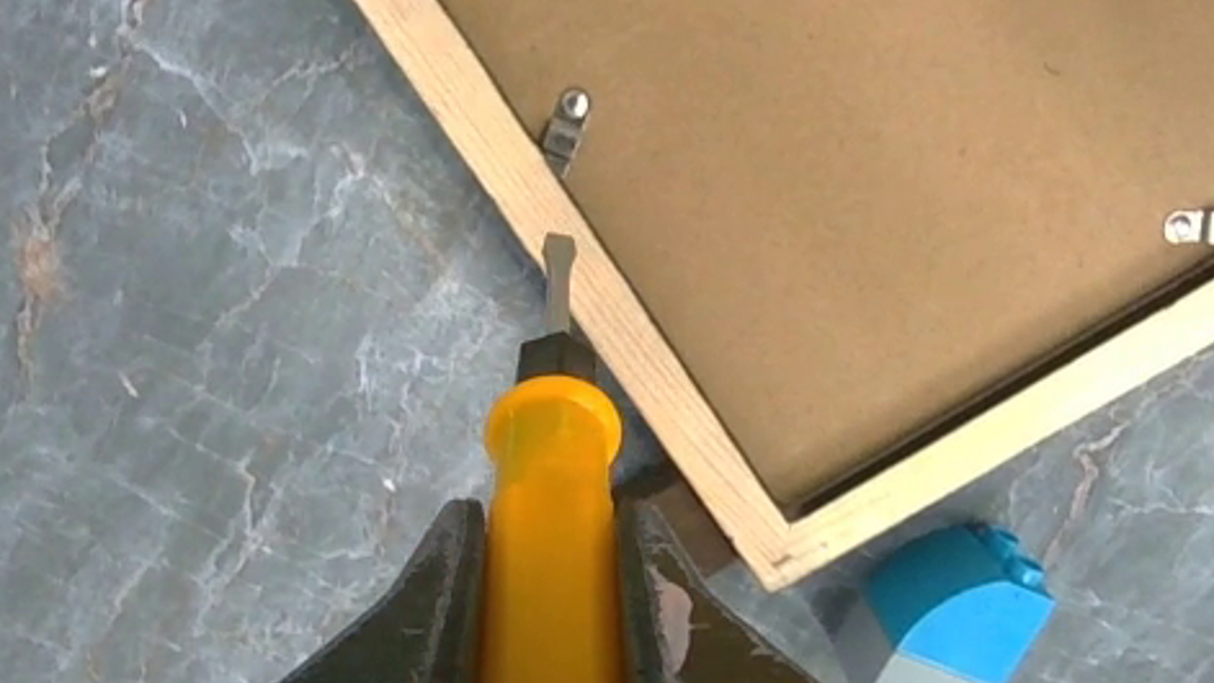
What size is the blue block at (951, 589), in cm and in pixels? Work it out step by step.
True size ≈ 4.0 cm
Edge pixels: (908, 546), (1021, 659)
Apparent size = √((1021 − 908)² + (659 − 546)²) = 160 px
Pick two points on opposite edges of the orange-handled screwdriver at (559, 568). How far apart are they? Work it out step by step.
True size ≈ 1.3 cm
Edge pixels: (488, 566), (614, 570)
Apparent size = √((614 − 488)² + (570 − 566)²) = 126 px
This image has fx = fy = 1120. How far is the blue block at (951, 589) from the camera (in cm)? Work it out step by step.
Distance = focal length × true size / apparent size = 1120 × 4.0 / 160 = 28.0 cm
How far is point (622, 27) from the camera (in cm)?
25.3
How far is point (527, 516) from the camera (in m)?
0.131
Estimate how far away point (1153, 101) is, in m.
0.259
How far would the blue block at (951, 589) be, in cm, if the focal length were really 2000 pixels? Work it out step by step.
Distance = focal length × true size / apparent size = 2000 × 4.0 / 160 = 50.0 cm
